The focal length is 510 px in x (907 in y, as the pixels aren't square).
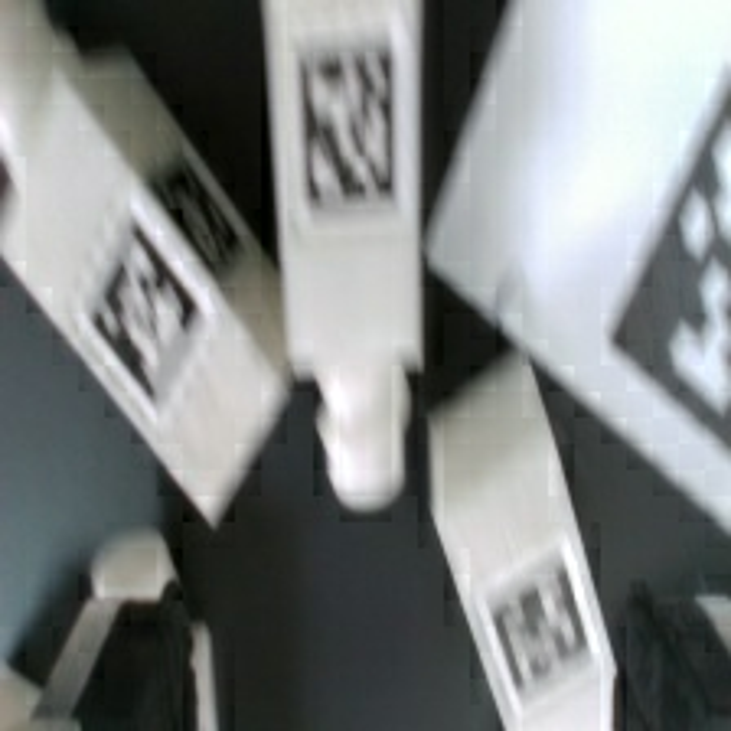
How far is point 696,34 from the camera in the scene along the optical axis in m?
0.127

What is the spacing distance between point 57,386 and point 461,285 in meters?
0.125

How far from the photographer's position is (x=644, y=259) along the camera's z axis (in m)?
0.140

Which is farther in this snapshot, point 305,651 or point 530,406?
point 305,651

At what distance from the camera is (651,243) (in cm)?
13.9

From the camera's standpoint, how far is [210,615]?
6.97 inches

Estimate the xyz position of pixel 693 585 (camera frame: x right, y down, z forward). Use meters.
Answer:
(0.101, 0.040, 0.162)

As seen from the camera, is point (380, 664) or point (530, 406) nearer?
point (530, 406)

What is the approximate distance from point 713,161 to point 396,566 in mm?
110

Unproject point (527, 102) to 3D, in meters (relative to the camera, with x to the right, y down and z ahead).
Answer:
(0.040, -0.037, 0.133)

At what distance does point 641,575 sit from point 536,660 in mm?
45

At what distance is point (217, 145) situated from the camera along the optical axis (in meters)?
0.140

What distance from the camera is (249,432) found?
127 mm

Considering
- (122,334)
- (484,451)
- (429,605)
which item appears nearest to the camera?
(122,334)

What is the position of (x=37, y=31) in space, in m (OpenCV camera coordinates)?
(-0.077, -0.043, 0.118)

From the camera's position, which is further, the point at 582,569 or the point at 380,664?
the point at 380,664

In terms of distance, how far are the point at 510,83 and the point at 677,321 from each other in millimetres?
61

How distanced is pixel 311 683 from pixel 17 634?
0.349 feet

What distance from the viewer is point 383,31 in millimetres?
100

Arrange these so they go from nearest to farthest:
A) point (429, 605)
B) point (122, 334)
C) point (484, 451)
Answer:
point (122, 334) → point (484, 451) → point (429, 605)

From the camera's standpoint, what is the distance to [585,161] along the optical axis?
135mm

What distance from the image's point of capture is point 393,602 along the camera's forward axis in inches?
6.73

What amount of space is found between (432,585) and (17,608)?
0.146 meters
